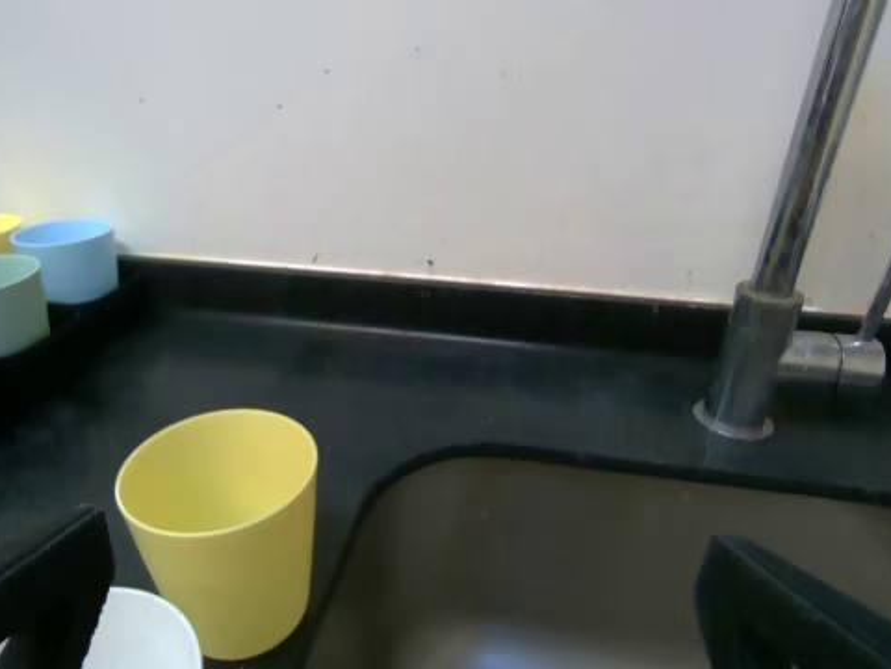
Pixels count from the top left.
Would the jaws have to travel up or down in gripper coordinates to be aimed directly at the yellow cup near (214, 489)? down
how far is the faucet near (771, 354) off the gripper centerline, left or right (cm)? right 22cm
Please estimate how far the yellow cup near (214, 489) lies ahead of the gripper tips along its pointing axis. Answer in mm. 139mm
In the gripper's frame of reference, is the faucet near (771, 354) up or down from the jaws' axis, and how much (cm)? down 10cm
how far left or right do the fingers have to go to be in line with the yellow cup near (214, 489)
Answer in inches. left 3in
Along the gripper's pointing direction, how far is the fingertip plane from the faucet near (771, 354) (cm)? 25cm
